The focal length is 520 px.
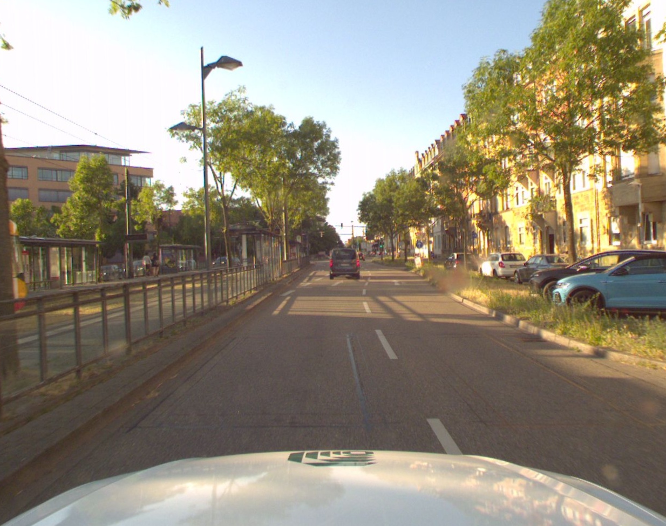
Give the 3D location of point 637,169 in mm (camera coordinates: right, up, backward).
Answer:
(15793, 4805, -27373)

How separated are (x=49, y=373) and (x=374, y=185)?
64808mm

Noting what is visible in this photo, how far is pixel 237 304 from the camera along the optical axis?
1447 centimetres

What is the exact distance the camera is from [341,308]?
1435 centimetres

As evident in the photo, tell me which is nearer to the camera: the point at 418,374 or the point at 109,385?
the point at 109,385

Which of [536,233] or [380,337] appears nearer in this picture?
[380,337]

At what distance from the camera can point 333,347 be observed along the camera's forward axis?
843 centimetres

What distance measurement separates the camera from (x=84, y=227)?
54490 mm

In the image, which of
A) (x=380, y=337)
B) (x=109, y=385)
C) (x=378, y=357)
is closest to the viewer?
(x=109, y=385)

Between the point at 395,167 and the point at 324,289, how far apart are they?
127 feet

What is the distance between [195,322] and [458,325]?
211 inches

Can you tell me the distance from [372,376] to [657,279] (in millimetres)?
8829

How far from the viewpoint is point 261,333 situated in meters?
10.1

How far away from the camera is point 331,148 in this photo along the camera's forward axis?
104 ft

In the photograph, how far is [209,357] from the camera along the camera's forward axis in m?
7.65

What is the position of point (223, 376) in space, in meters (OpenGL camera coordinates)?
(-1.38, -1.39, -6.55)

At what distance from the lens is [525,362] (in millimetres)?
7276

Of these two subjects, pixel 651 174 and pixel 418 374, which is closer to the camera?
pixel 418 374

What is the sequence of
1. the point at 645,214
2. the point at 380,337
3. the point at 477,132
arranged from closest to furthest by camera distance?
the point at 380,337 → the point at 477,132 → the point at 645,214

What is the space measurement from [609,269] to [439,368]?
7.72m

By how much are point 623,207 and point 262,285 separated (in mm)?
20924

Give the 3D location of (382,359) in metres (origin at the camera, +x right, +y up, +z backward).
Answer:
(0.72, -1.36, -7.56)

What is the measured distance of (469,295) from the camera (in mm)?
16344
